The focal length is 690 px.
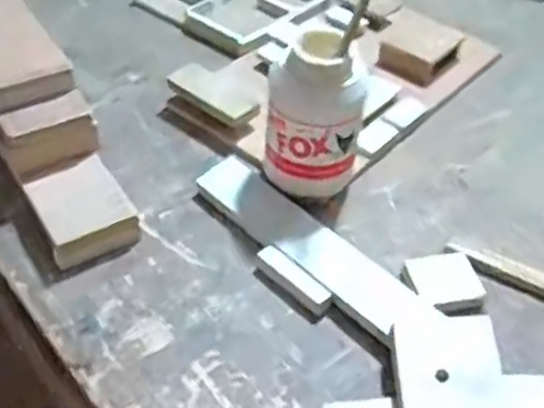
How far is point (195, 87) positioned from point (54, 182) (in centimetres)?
20.9

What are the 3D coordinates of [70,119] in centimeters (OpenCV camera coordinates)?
(-20.4, -8.6, 70.0)

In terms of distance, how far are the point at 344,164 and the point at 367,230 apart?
74 millimetres

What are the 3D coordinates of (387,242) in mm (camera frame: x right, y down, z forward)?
(119, 39, 708)

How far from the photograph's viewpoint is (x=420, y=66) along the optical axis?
900mm

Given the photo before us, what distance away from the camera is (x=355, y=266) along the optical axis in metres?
0.643

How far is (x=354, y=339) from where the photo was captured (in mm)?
616

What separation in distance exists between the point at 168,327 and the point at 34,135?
240 mm

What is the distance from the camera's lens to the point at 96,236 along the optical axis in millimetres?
658

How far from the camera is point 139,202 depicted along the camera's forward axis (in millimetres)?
727

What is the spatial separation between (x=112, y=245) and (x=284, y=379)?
21.0 cm

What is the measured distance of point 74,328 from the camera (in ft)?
1.983

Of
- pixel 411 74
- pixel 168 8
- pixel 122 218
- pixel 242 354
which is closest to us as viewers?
pixel 242 354

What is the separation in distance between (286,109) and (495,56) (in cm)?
42.9

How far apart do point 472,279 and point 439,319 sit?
94 millimetres

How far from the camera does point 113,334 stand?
607 millimetres

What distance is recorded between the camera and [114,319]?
61.9 centimetres

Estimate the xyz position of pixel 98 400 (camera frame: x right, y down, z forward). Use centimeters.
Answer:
(-14.0, 15.9, 56.7)

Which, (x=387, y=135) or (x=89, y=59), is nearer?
(x=387, y=135)

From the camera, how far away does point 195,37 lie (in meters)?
0.977

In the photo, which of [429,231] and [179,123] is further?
[179,123]

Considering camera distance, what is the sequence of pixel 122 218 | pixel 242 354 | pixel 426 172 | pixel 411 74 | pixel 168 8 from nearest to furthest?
pixel 242 354 < pixel 122 218 < pixel 426 172 < pixel 411 74 < pixel 168 8

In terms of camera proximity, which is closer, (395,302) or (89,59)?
(395,302)
